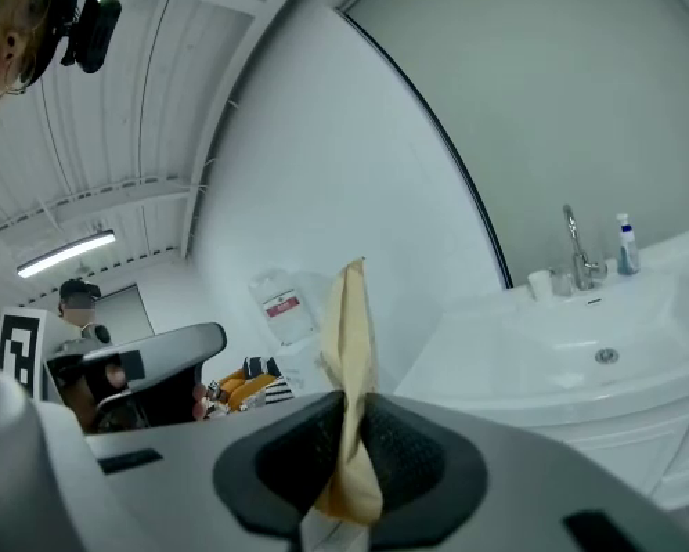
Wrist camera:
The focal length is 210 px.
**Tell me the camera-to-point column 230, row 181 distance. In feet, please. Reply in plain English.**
The distance from the camera to point column 230, row 181 is 5.3ft.

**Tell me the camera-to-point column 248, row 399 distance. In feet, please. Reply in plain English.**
The distance from the camera to point column 248, row 399 is 4.3ft.

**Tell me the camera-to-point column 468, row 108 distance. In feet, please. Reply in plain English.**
The distance from the camera to point column 468, row 108 is 2.0ft.

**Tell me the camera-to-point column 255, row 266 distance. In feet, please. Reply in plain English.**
The distance from the camera to point column 255, row 266 is 5.5ft.

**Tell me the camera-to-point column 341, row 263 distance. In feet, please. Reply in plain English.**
The distance from the camera to point column 341, row 263 is 3.4ft.

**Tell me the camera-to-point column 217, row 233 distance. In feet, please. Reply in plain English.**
The distance from the camera to point column 217, row 233 is 6.7ft.

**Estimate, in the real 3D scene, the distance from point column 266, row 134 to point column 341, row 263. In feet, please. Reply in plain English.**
In the real scene, point column 266, row 134 and point column 341, row 263 are separated by 3.2ft, point to point.

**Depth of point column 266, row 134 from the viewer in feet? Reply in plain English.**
Relative to the camera, point column 266, row 134 sits at a depth of 3.8ft.

